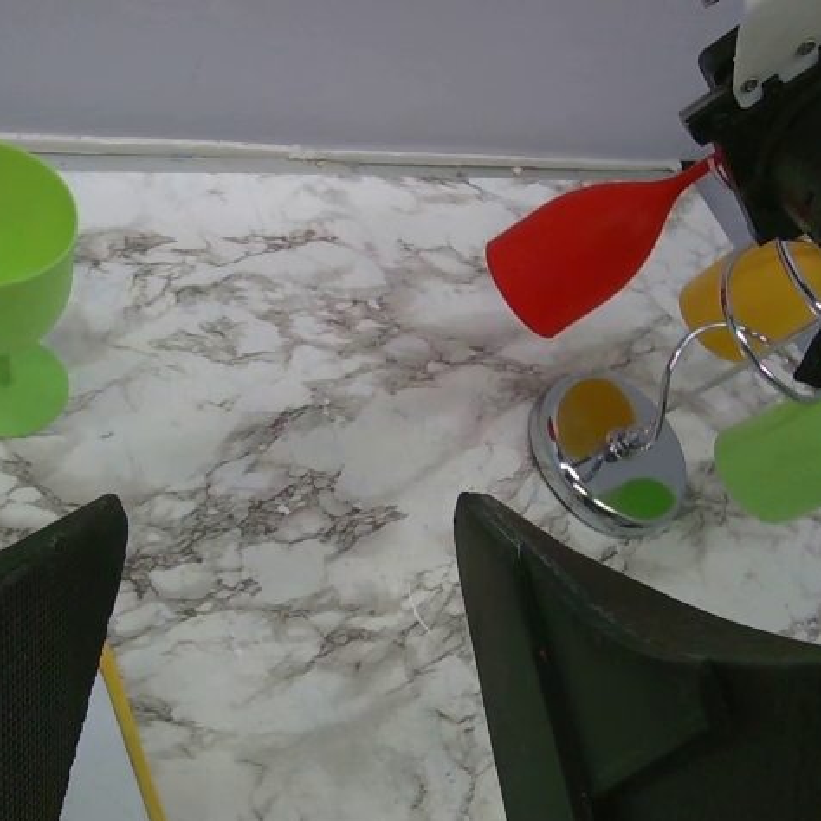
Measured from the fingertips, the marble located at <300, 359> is three hundred eighty-one millimetres away.
